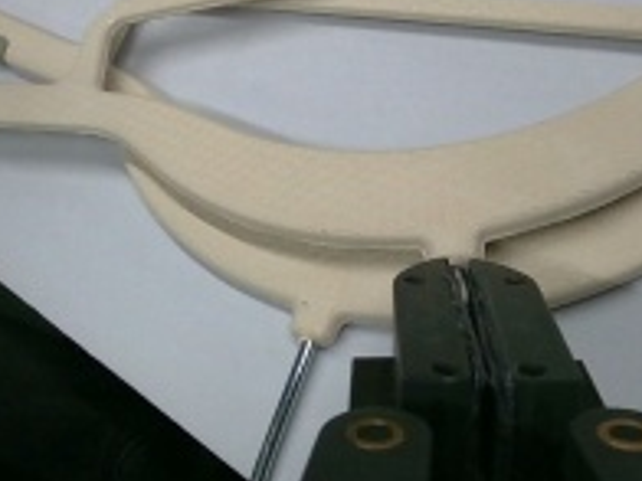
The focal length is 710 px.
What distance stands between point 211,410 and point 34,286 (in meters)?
0.051

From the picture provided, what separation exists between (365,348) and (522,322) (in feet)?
0.131

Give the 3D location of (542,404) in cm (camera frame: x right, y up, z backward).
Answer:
(2.2, -1.6, -6.8)

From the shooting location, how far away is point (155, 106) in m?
0.147

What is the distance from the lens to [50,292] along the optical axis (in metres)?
0.147

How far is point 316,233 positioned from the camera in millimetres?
114

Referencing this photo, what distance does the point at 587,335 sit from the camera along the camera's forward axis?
0.348 feet

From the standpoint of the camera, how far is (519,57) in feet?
0.438

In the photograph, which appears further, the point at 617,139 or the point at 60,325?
the point at 60,325

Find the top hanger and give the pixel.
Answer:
[492, 184]

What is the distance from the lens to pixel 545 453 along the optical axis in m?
0.069

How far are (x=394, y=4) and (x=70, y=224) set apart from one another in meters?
0.080

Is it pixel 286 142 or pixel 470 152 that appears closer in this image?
pixel 470 152

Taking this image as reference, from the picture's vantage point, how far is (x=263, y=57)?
0.512 feet

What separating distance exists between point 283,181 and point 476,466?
0.070 meters

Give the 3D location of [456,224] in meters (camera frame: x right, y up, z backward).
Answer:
(0.019, 0.002, -0.099)

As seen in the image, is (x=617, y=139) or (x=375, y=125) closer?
(x=617, y=139)

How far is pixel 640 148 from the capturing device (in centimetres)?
10.4
